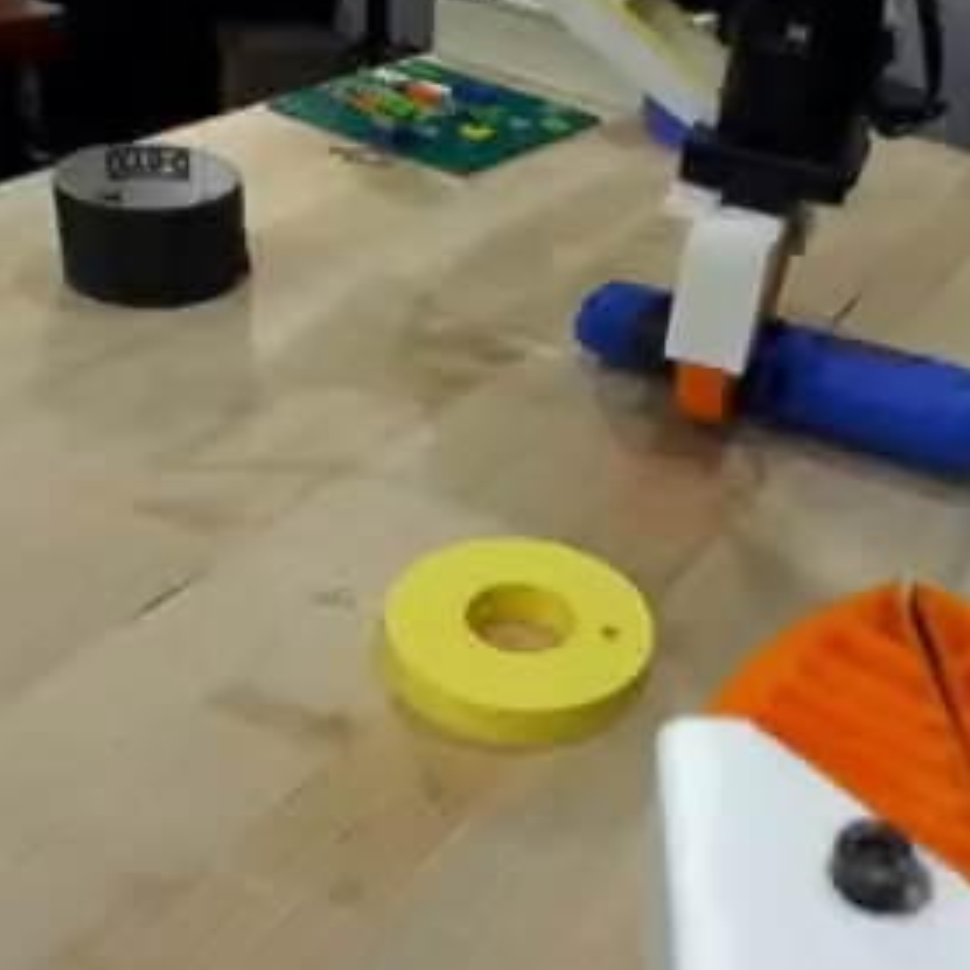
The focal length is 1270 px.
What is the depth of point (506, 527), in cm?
49.1
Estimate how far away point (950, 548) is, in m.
0.519
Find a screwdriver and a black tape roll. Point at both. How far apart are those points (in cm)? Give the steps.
Screwdriver: at (908, 407), depth ≈ 54.1 cm
Black tape roll: at (155, 246), depth ≈ 58.1 cm
Gap in the image plane ≈ 34.2 cm
Depth gap = 58.1 - 54.1 = 4.0 cm
Total distance = sqrt(gap in the image plane^2 + depth gap^2) = sqrt(34.2^2 + 4.0^2) = 34.4 cm
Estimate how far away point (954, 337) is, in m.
0.683
